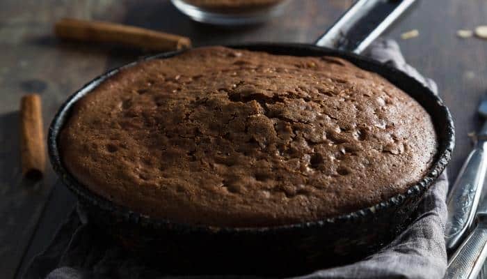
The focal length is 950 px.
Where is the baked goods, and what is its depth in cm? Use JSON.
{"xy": [246, 139], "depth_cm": 46.2}
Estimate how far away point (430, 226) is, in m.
0.470
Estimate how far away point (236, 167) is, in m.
0.452
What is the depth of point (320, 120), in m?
0.471
